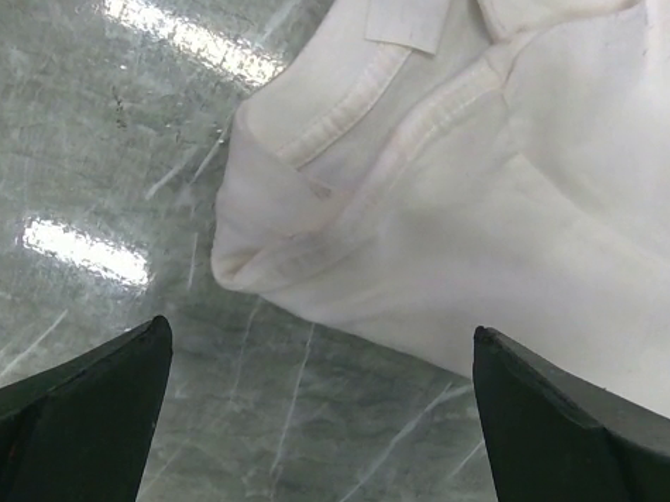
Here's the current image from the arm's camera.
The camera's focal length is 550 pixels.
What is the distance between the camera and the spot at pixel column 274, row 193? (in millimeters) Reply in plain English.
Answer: From the lens, the spot at pixel column 274, row 193 is about 176 millimeters away.
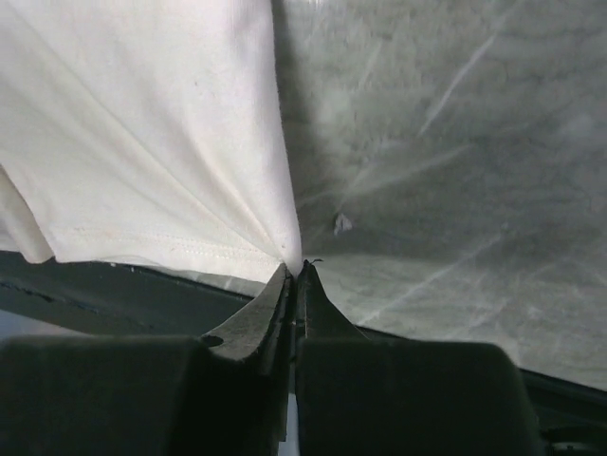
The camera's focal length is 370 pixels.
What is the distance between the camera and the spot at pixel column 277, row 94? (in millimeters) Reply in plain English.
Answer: From the lens, the spot at pixel column 277, row 94 is about 111 millimeters away.
